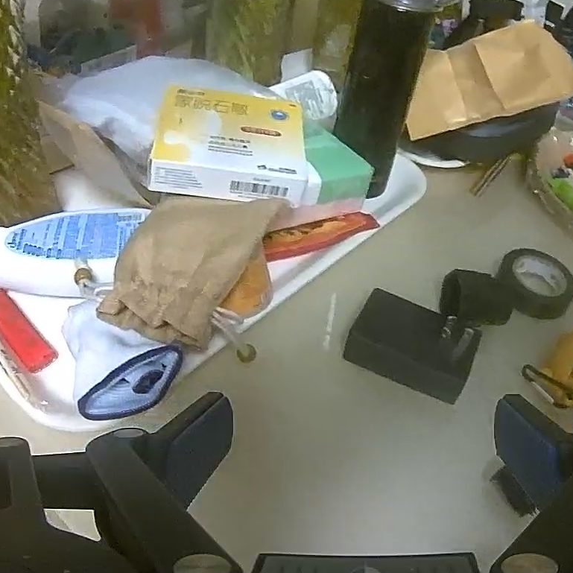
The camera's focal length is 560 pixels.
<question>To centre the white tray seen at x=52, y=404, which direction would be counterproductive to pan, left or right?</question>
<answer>Right</answer>
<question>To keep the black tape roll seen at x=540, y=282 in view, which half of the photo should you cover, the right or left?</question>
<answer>Left</answer>
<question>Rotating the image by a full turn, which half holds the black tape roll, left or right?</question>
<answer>Right</answer>
